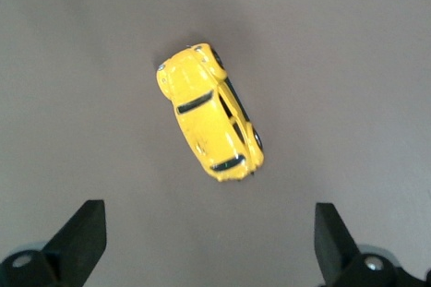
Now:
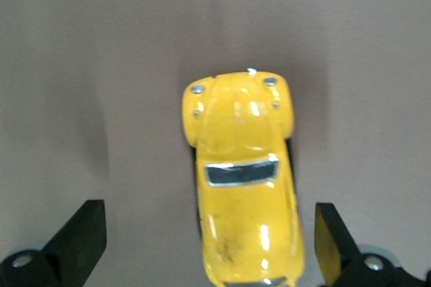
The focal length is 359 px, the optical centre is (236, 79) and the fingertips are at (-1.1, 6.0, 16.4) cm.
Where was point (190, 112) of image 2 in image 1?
[161, 80]
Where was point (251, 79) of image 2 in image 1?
[188, 51]
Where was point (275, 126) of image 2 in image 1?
[207, 73]
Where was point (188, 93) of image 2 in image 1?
[158, 71]
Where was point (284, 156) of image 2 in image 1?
[219, 87]
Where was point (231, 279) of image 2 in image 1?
[210, 163]
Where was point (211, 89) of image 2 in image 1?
[168, 65]
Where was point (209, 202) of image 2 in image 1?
[184, 125]
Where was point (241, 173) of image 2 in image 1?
[195, 104]
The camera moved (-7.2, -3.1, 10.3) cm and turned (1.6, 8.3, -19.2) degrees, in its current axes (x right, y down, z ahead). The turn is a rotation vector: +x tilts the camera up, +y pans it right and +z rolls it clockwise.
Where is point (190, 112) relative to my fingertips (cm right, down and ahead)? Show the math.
Match in image 1: (161, 80)
Lens distortion: small
Corrected for the turn = (161, 80) rotated by (-1.6, -8.3, 19.2) degrees = (108, 55)
Shift in x = 108 − 190 = -82 px
Pixels from centre = 108 − 236 = -128 px
Depth = (focal length × move right − pixels from centre × move ahead) / shift = (359 × (-7.2) − (-128) × 10.3) / (-82) = (-2584.8 − (-1318.4)) / (-82) = -1266.4 / (-82) = 15.4 cm
Right of the camera = (x − centre x) × depth / focal length = (190 − 236) × 15.4 / 359 = -2.0 cm
Down from the camera = (y − centre y) × depth / focal length = (112 − 79) × 15.4 / 359 = 1.4 cm
From the fingertips = (right, down, depth) − fingertips = (-2.0, 1.4, 15.4) − (-1.1, 6.0, 16.4) = (-0.9, -4.6, -1.0) cm
Between the fingers? no
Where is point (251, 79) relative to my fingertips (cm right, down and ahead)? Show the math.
Match in image 1: (188, 51)
Lens distortion: small
Corrected for the turn = (188, 51) rotated by (-1.6, -8.3, 19.2) degrees = (145, 37)
Shift in x = 145 − 251 = -106 px
Pixels from centre = 145 − 236 = -91 px
Depth = (focal length × move right − pixels from centre × move ahead) / shift = (359 × (-7.2) − (-91) × 10.3) / (-106) = (-2584.8 − (-937.3)) / (-106) = -1647.5 / (-106) = 15.5 cm
Right of the camera = (x − centre x) × depth / focal length = (251 − 236) × 15.5 / 359 = 0.6 cm
Down from the camera = (y − centre y) × depth / focal length = (79 − 79) × 15.5 / 359 = 0.0 cm
From the fingertips = (right, down, depth) − fingertips = (0.6, 0.0, 15.5) − (-1.1, 6.0, 16.4) = (1.7, -6.0, -0.9) cm
Between the fingers? no
